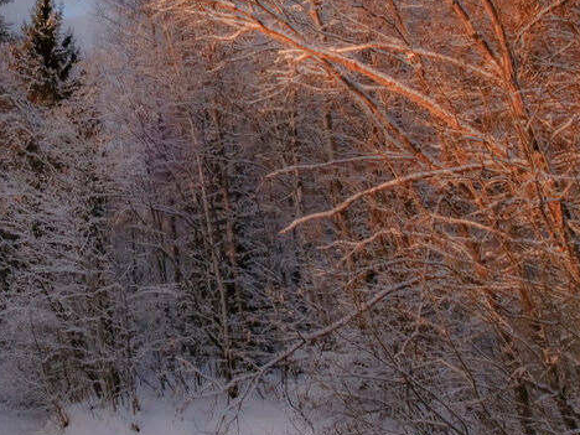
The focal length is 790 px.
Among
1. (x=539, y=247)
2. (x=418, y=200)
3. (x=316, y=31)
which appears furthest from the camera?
(x=418, y=200)

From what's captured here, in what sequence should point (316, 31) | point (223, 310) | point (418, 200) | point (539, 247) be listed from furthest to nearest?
1. point (223, 310)
2. point (418, 200)
3. point (316, 31)
4. point (539, 247)

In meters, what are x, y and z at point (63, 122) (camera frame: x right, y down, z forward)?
(-3.97, -1.66, 13.39)

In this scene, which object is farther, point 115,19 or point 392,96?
point 115,19

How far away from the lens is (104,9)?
14821mm

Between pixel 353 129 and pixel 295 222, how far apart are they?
24.8 ft

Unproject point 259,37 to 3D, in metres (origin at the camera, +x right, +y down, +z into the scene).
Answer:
(-0.21, -1.26, 5.47)

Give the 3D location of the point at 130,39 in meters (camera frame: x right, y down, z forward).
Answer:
(-2.89, -3.25, 13.92)

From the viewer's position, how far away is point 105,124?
1385 cm

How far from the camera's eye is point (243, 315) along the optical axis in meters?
11.8

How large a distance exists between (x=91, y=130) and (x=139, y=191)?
146cm

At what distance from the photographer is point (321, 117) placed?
12.6 m

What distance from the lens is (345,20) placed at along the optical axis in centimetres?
489

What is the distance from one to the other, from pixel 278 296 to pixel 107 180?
763 cm

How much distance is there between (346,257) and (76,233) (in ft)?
29.5

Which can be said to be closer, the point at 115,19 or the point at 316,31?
the point at 316,31

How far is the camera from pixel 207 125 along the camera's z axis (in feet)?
46.5

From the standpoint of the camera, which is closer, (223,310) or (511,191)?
(511,191)

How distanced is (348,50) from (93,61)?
12.2 meters

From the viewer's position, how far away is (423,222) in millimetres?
4750

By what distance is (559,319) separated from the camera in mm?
3557

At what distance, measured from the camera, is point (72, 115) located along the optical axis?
1380cm

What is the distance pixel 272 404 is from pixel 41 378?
3.80 m
